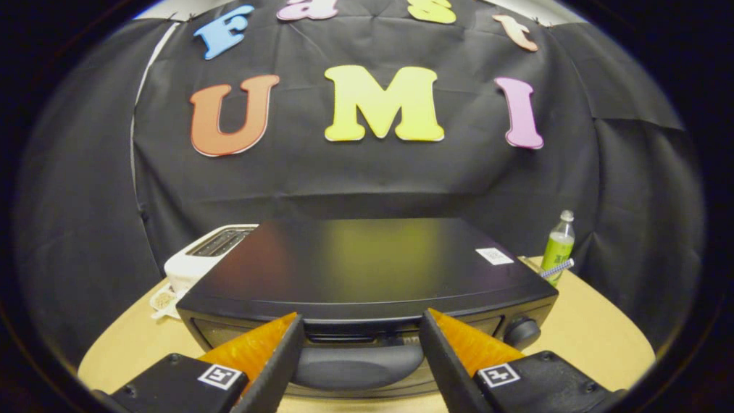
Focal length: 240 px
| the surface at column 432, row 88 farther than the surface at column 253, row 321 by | 484 millimeters |
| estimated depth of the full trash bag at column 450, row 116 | not in view |
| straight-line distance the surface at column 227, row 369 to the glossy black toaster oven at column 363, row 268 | 143 millimeters |
